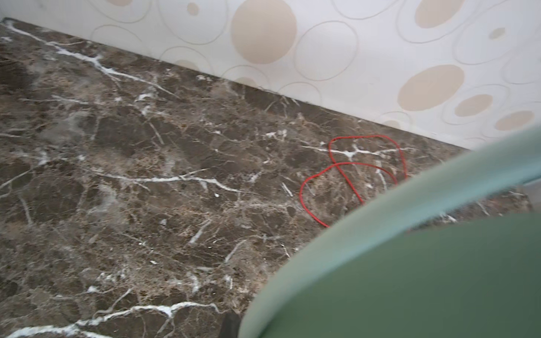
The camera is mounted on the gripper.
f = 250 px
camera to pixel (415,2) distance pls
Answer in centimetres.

About 38.6 cm.

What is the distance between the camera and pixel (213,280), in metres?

About 0.313 m.

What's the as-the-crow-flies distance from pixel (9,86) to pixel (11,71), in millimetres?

About 25 mm.

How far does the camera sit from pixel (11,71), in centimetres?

About 33.1 cm.

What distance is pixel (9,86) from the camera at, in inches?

About 12.6 in.

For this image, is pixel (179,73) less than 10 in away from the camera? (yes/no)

No.

